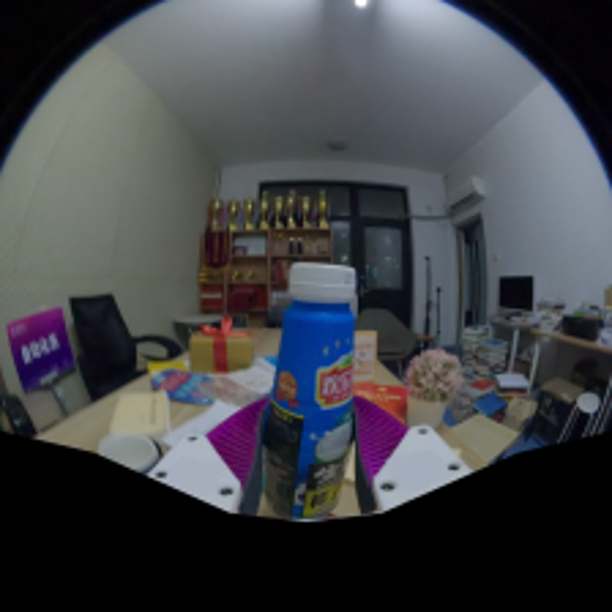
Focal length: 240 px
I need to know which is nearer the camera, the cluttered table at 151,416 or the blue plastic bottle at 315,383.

blue plastic bottle

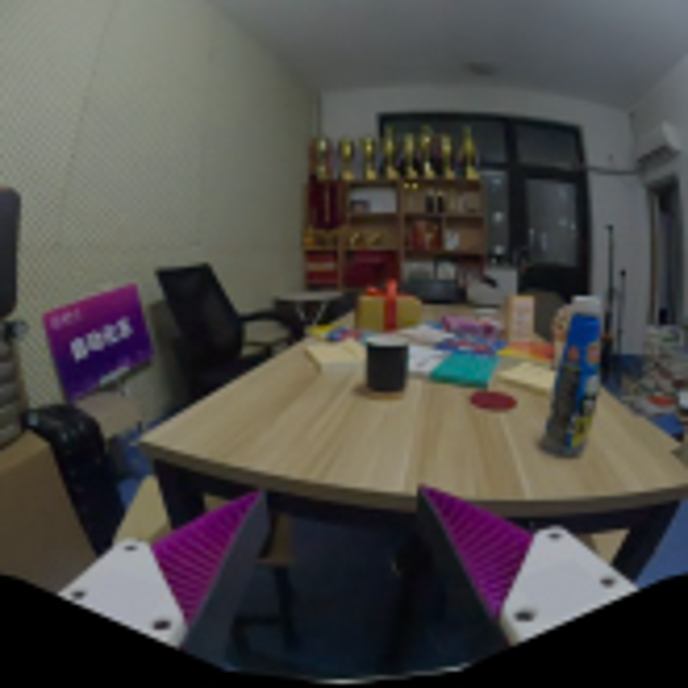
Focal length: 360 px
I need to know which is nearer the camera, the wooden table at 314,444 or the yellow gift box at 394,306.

wooden table

